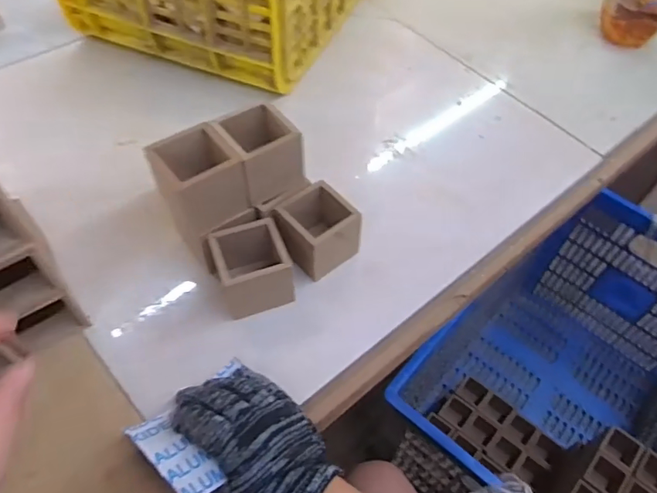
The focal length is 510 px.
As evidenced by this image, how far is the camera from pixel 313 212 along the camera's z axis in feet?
1.796

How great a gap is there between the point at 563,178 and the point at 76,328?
0.540 metres

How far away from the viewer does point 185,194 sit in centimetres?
44.2

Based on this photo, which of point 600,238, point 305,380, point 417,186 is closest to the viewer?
point 305,380

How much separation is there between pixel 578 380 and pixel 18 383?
124.6cm

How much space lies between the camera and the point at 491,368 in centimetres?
121.7

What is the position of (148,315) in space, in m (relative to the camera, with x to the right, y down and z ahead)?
(-0.171, 0.068, 0.501)

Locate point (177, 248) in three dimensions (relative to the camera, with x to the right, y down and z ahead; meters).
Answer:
(-0.161, 0.004, 0.570)

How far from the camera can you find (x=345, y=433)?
3.463ft

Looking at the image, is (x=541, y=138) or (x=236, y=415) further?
(x=541, y=138)

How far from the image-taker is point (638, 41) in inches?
30.19

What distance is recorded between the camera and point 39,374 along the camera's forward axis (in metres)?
0.455

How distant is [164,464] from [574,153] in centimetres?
56.7

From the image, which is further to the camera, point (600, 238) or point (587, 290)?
point (587, 290)

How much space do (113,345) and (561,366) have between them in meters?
1.094

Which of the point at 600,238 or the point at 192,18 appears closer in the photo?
the point at 192,18

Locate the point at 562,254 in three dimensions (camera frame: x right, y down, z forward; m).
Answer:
(0.552, 0.021, 1.179)

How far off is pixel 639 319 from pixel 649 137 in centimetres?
64.2

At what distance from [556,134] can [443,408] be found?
2.029 feet

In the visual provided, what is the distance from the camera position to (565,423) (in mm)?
1122

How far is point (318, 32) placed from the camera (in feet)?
2.340

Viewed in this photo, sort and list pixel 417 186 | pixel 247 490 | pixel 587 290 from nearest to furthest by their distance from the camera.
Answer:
1. pixel 247 490
2. pixel 417 186
3. pixel 587 290

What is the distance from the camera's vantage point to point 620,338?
1.201 meters
